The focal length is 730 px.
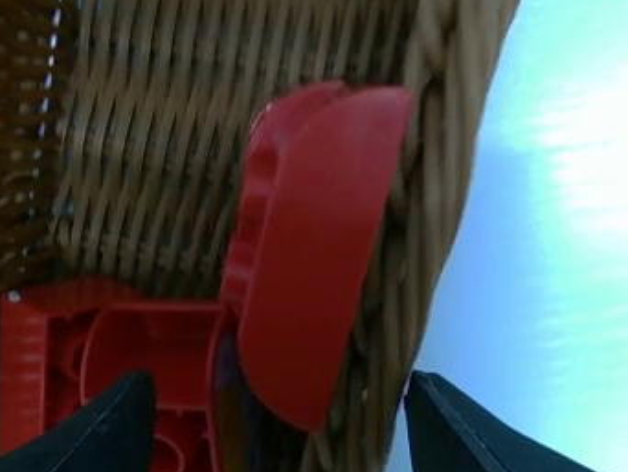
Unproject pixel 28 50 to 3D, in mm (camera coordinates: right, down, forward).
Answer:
(-67, -43, 170)

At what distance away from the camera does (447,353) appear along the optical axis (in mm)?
193

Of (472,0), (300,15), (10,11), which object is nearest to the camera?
(472,0)

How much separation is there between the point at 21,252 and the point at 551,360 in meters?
0.14

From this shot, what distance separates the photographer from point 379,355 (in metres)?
0.14

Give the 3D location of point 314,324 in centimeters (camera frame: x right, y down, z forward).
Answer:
(0.0, 1.6, 12.7)

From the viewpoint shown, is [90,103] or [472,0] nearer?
[472,0]

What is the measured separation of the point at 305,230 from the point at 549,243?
8.6 centimetres

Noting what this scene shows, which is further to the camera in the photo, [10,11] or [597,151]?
[597,151]

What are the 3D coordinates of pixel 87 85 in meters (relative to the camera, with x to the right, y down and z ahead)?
(-0.060, -0.040, 0.191)

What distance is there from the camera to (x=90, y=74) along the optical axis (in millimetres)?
192

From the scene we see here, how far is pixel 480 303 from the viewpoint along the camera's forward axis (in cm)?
19.0

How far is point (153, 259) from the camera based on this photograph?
0.20 m

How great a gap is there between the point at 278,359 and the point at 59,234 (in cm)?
9.8

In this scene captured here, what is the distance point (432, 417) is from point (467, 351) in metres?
0.07

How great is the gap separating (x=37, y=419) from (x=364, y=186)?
10.6cm

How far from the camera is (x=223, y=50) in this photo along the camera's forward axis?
0.609ft

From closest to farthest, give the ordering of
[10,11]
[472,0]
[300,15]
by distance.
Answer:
[472,0], [10,11], [300,15]

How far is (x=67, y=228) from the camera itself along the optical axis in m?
0.20

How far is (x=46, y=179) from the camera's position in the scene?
7.52 inches

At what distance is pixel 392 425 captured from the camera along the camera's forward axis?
0.14m

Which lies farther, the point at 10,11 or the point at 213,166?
the point at 213,166
